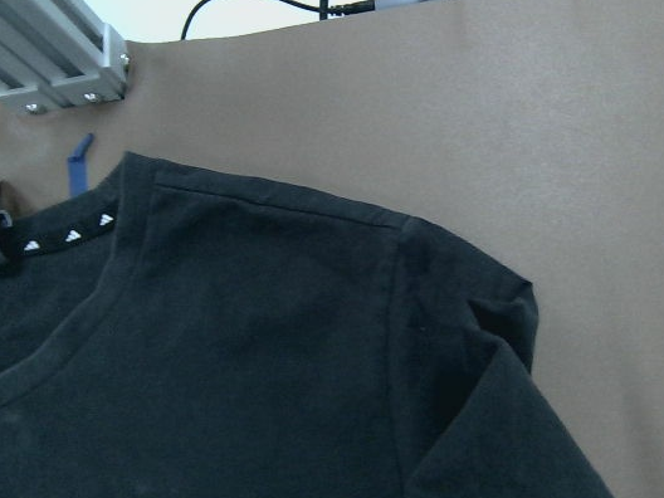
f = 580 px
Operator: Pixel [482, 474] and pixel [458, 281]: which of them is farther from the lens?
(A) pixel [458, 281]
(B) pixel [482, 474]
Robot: A
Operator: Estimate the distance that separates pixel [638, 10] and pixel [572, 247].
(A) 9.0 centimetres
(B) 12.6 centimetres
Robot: B
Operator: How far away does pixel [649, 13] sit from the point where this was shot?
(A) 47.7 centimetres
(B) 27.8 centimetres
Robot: B
